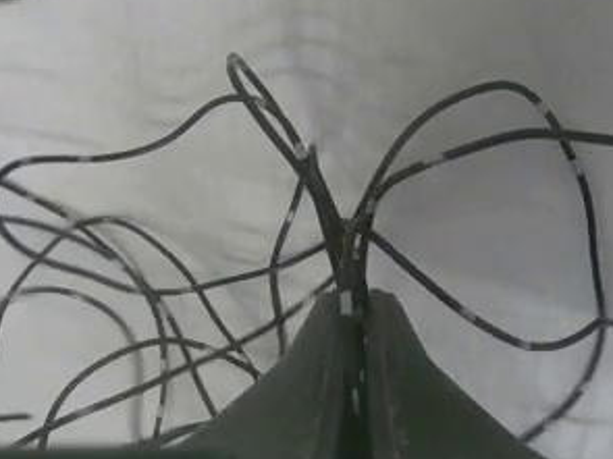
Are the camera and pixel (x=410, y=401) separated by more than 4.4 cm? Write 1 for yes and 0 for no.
1

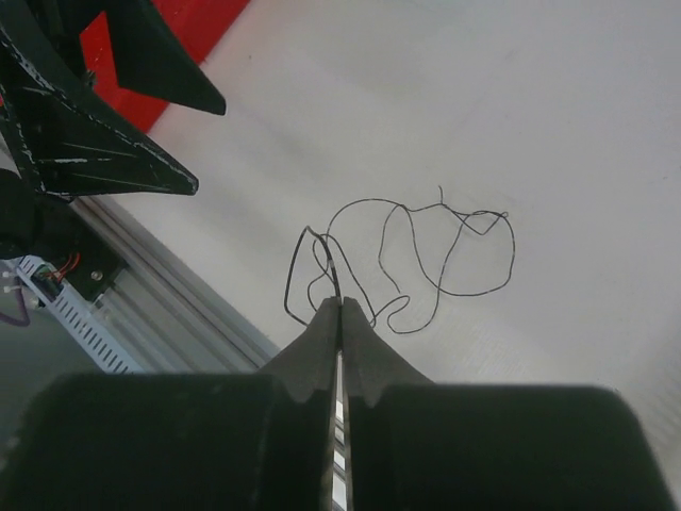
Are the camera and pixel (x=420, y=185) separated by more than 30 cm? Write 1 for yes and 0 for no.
1

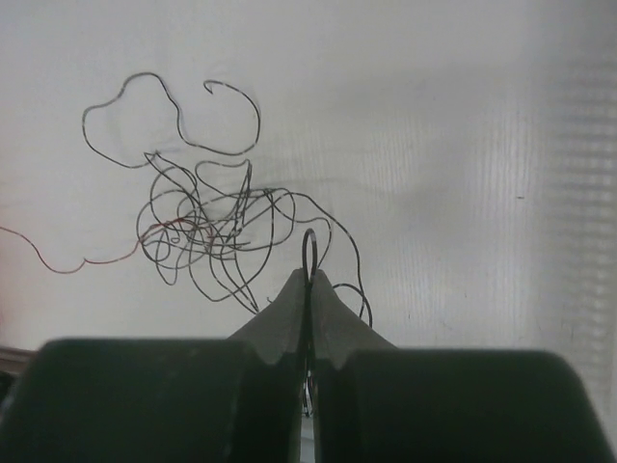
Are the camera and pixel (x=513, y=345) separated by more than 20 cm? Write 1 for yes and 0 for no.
1

